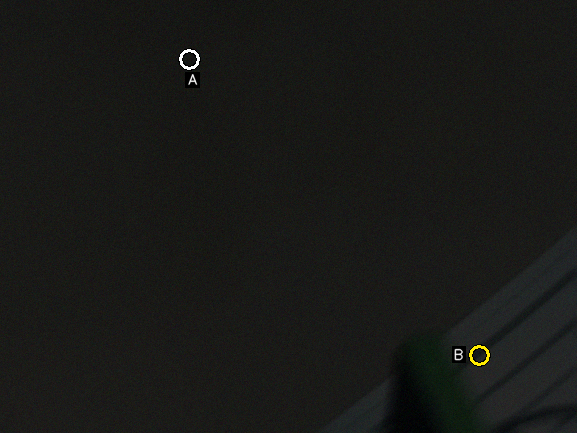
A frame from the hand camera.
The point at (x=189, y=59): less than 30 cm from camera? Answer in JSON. {"answer": false}
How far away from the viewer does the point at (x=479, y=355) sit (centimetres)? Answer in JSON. {"answer_cm": 54.0}
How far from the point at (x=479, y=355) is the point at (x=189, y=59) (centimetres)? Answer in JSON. {"answer_cm": 29.9}
